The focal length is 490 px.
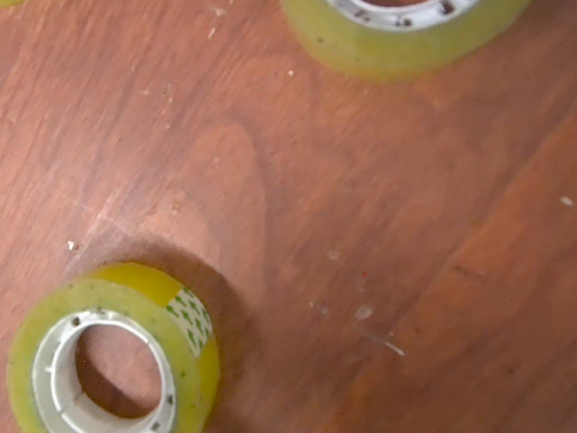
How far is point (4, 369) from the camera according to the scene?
12.4 cm

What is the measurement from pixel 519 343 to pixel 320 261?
42mm

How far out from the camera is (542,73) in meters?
0.108

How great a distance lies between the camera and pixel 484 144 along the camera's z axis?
0.110 metres

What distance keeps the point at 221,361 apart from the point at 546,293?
70 mm

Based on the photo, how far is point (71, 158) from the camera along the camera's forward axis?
11.6 centimetres

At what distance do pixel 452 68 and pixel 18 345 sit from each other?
110 mm

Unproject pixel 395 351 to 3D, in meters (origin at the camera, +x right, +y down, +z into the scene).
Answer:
(0.022, 0.028, 0.116)

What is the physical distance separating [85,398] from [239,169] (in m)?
0.067

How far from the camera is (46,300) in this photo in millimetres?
103

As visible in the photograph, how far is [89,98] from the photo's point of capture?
11.4 cm

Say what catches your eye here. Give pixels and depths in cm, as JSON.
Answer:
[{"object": "wooden table", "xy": [565, 303], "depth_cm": 11.3}]

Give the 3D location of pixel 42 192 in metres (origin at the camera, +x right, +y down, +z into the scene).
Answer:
(-0.065, -0.006, 0.118)

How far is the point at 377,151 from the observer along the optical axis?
0.111 m

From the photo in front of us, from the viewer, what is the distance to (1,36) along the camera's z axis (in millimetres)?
114
